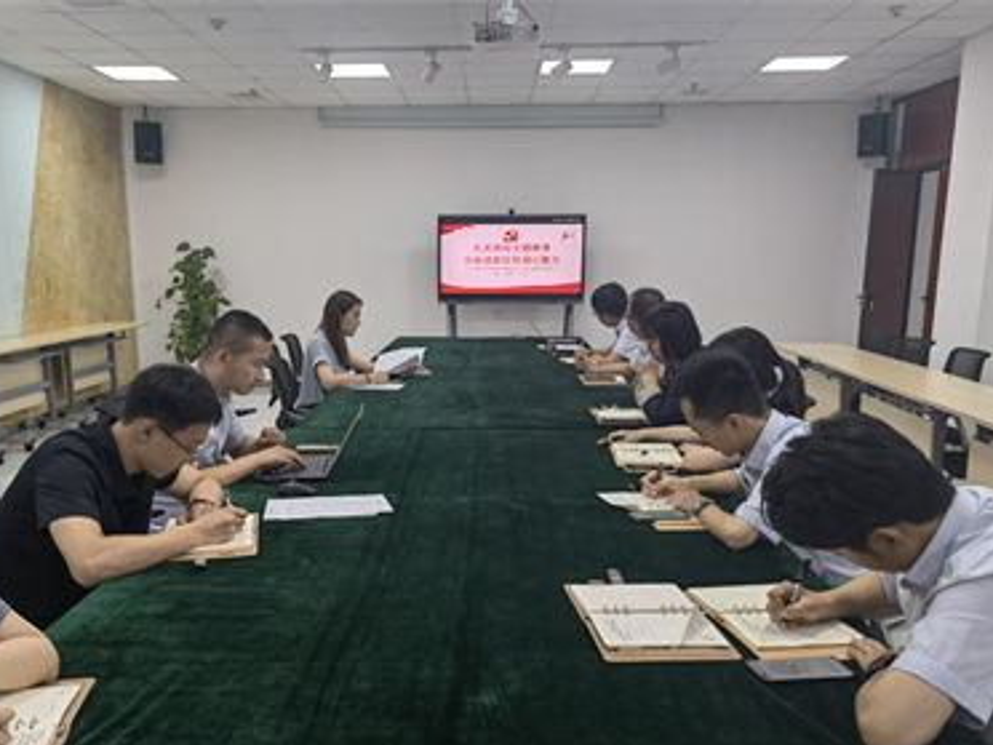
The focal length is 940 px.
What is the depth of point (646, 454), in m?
3.065
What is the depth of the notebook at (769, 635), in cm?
167.5
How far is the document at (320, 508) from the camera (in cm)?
243.7
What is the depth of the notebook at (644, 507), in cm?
248.7
